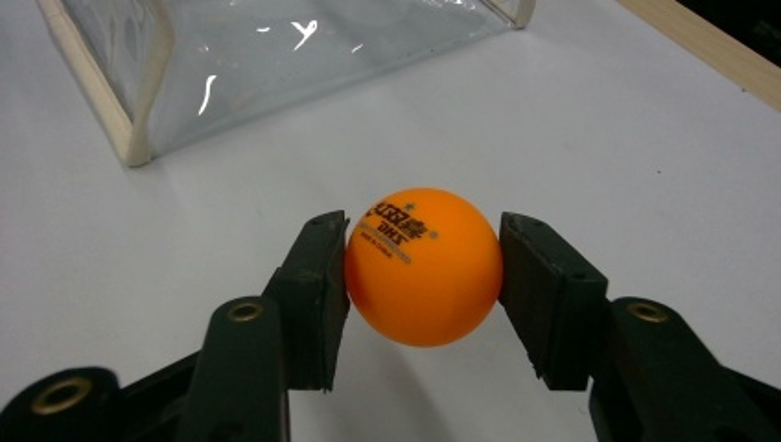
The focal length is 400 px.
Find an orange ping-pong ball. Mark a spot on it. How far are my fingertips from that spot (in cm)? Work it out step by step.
Where the fingertips would meet: pixel (421, 243), depth ≈ 11.2 cm
Orange ping-pong ball: pixel (424, 266), depth ≈ 7.0 cm
Forward = object depth − fingertip depth = 7.0 − 11.2 = -4.2 cm
Right of the fingertips ≈ -0.3 cm
Down from the fingertips ≈ 0.1 cm
Straight-line distance = √(forward² + right² + down²) = √((-4.2)² + (-0.3)² + 0.1²) = 4.2 cm
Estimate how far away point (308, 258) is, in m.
0.07
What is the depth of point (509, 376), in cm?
14.7
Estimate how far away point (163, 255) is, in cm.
15.8
